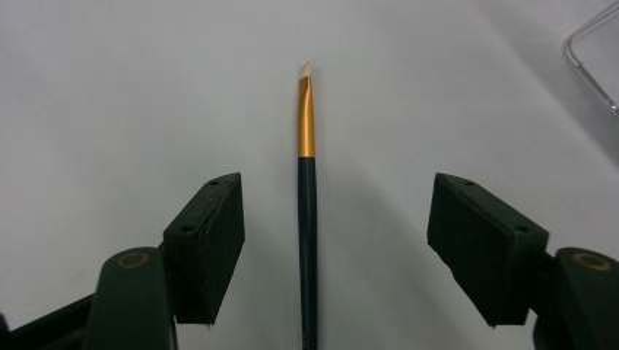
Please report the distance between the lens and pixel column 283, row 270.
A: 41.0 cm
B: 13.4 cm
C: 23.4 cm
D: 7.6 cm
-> B
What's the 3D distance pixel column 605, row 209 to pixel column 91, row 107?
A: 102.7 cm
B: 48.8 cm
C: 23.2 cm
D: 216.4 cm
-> C
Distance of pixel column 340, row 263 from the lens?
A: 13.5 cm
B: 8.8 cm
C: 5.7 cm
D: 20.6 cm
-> A
